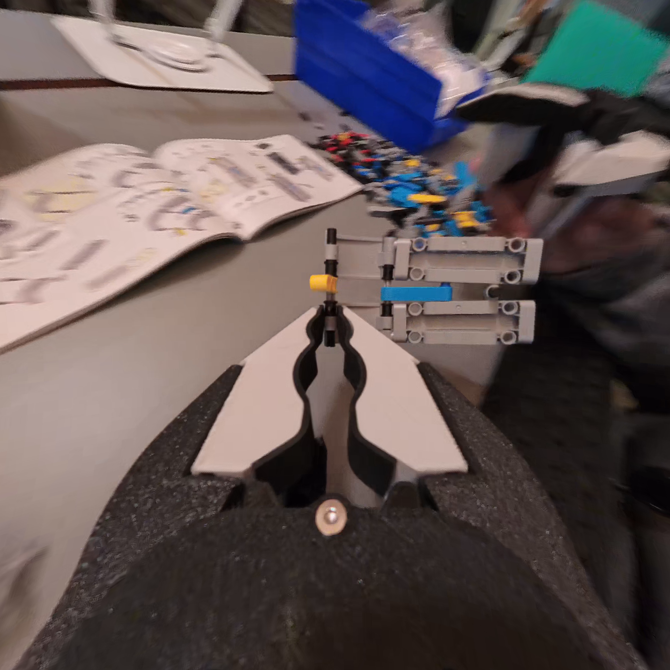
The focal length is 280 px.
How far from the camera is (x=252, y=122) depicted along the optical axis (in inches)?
14.39

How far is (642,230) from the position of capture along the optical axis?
0.211 m

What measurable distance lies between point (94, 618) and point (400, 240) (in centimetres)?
16.3

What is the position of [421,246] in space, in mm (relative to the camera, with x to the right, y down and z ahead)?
(47, -49, 154)

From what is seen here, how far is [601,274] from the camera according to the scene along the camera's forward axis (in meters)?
0.266

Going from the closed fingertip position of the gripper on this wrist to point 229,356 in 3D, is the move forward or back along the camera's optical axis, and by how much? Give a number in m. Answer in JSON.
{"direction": "forward", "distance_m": 0.035}

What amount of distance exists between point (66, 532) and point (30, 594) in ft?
0.067

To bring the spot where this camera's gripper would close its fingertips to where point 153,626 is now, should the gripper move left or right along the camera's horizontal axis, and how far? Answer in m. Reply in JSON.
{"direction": "left", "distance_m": 0.026}

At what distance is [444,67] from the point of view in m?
0.425

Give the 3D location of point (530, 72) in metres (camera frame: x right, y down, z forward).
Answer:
(0.717, -0.962, 1.030)

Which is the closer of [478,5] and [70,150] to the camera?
[70,150]

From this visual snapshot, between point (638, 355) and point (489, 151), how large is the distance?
0.881ft

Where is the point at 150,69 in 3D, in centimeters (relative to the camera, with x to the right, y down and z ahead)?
(-23.0, -33.0, 35.0)

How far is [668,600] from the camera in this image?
6.66 inches

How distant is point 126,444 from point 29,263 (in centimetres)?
13.4

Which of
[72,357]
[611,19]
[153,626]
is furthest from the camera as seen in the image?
[611,19]

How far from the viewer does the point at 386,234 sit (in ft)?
1.018

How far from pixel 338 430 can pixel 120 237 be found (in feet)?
0.655

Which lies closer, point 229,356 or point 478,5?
point 229,356

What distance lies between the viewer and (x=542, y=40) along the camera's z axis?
3328 millimetres

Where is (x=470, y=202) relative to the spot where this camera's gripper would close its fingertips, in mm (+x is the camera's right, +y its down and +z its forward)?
(179, -160, 218)

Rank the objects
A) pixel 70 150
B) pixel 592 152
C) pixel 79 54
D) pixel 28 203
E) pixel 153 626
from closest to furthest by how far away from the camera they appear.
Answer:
pixel 153 626 → pixel 592 152 → pixel 28 203 → pixel 70 150 → pixel 79 54

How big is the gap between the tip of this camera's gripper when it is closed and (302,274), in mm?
106

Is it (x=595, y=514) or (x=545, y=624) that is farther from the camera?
(x=595, y=514)

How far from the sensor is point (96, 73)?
31.7 centimetres

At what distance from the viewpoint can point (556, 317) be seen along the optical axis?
1.066 feet

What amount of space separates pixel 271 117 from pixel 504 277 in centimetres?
40.3
